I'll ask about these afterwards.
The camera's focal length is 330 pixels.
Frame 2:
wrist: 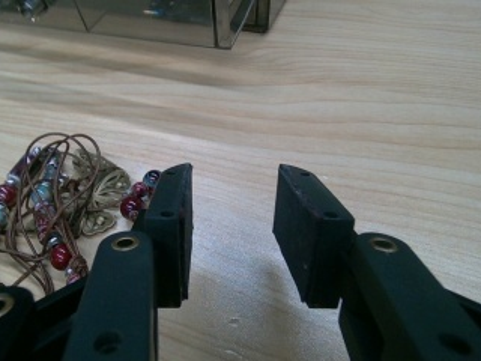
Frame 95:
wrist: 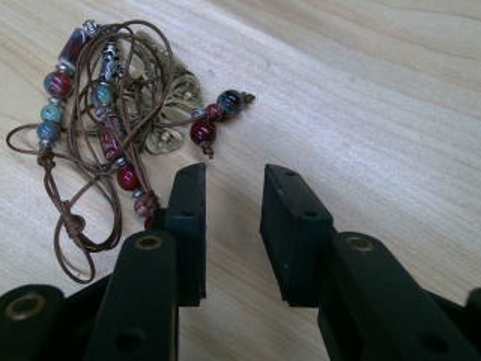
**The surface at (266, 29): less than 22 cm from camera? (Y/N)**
Y.

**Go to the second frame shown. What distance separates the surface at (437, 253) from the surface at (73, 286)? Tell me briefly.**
roughly 13.5 cm

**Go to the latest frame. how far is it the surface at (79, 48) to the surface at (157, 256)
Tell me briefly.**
Estimated: 9.5 cm.

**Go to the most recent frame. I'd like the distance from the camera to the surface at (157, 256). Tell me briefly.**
Looks like 6.5 cm.

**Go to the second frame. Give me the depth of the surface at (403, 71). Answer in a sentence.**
The surface at (403, 71) sits about 13.4 cm away.

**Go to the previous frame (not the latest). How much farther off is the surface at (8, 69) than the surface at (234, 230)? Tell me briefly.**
Close to 6.9 cm.

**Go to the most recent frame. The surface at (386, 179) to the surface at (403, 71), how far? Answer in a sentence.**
It's about 4.4 cm.

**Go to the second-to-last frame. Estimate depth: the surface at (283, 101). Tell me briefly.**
Around 17.8 cm.

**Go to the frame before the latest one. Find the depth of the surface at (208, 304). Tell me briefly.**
Estimated at 11.1 cm.

